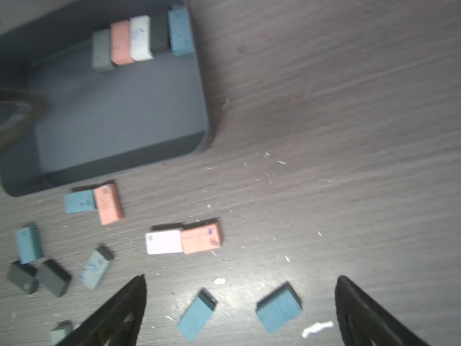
> If the camera image is displayed rotated a half-turn, which side, right or left, would the white eraser at pixel (162, 240) be on relative to the grey eraser at pixel (52, 276)?
A) right B) left
B) left
> Working right-to-left across the frame, which of the blue eraser at pixel (198, 312) and the grey eraser at pixel (52, 276) gets handled last, the grey eraser at pixel (52, 276) or the blue eraser at pixel (198, 312)?
A) the blue eraser B) the grey eraser
B) the grey eraser
> If the robot must leave behind whichever item appears nearer the top of the photo, which of the blue eraser at pixel (198, 312) or the white eraser at pixel (162, 240) does it take?
A) the white eraser B) the blue eraser
B) the blue eraser
